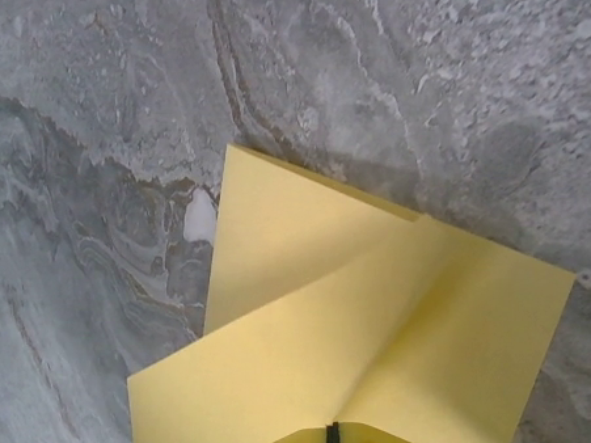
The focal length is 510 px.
Question: What depth does the camera see the surface at (302, 131) at?
Answer: about 126 millimeters

Question: Please report the distance between the lens and the surface at (325, 193).
Answer: about 117 millimeters

Question: what is distance of the surface at (161, 361) to the camera
Answer: about 175 millimeters

Question: what is distance of the surface at (122, 97) to the camera
Answer: about 193 millimeters

Question: Which of the two, the surface at (332, 106) or the surface at (109, 243), is further from the camera?
Answer: the surface at (109, 243)

Question: Depth of the surface at (426, 323) from the viewer?
Answer: about 99 millimeters

Question: If you stretched a string from the surface at (161, 361) straight to the surface at (332, 106), how long would it be?
Answer: about 107 millimeters

Question: In the actual world, the surface at (302, 131) is how far from the surface at (109, 243)?
Answer: about 117 millimeters

